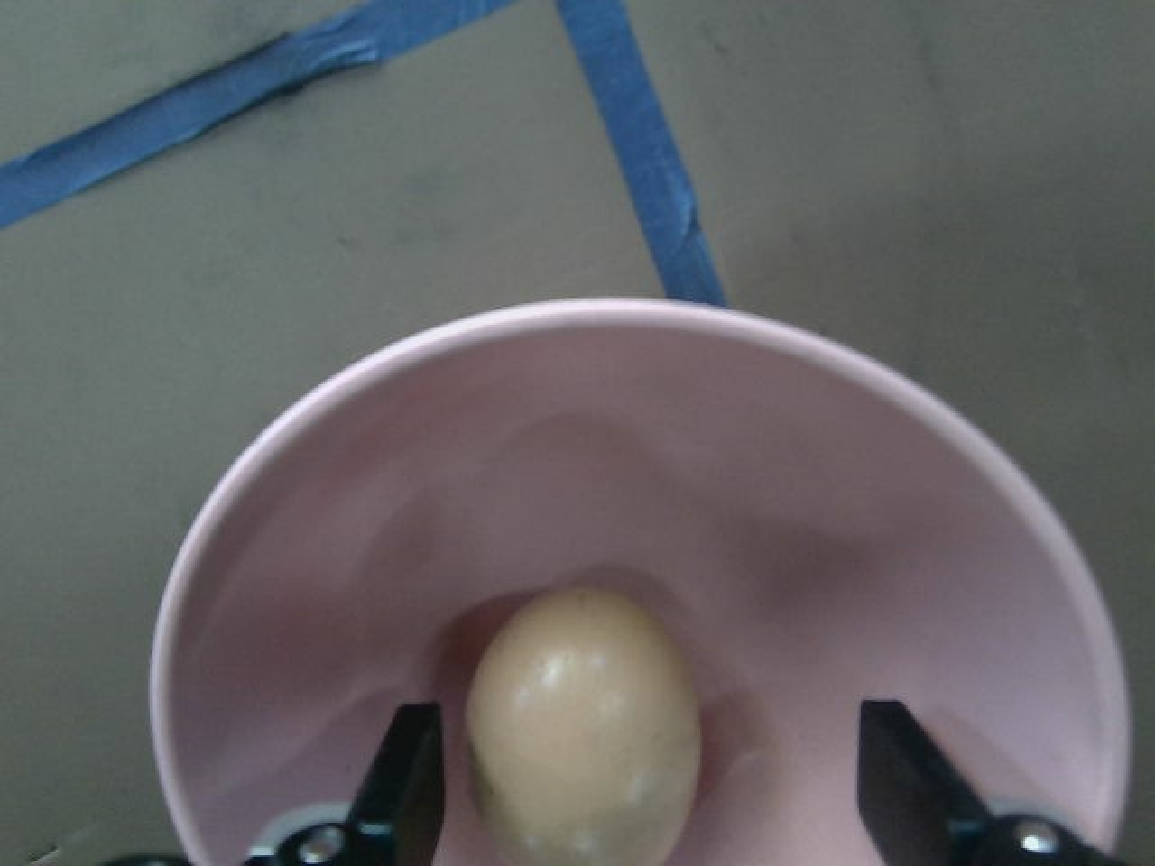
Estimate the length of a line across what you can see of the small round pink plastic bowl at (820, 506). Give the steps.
Real size ≈ 12.0 cm
Opposite edges: (168, 582), (1094, 582)
Apparent size = 1094 − 168 = 926 px
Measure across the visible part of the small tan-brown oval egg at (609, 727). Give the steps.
Real size ≈ 4.0 cm
Opposite edges: (466, 727), (699, 727)
Apparent size = 699 − 466 = 233 px
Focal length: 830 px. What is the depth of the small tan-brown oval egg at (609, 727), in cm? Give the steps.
Depth = focal length × real size / apparent size = 830 × 4.0 / 233 = 14.2 cm
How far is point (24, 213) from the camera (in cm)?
16.1
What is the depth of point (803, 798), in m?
0.15
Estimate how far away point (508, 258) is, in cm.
15.3
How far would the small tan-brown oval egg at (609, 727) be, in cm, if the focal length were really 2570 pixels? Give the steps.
Depth = focal length × real size / apparent size = 2570 × 4.0 / 233 = 44.1 cm
